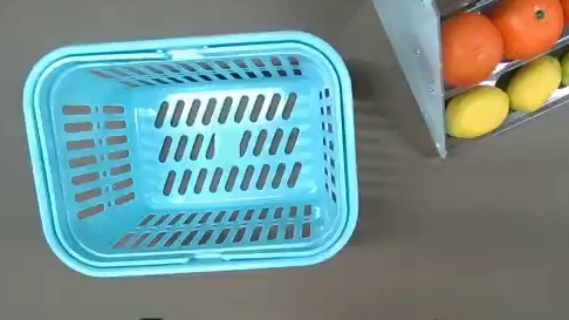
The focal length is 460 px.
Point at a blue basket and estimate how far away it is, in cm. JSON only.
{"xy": [189, 155], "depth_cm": 62.6}
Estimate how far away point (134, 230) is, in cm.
55.0
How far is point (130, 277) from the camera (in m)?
0.65
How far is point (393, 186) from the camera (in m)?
0.64
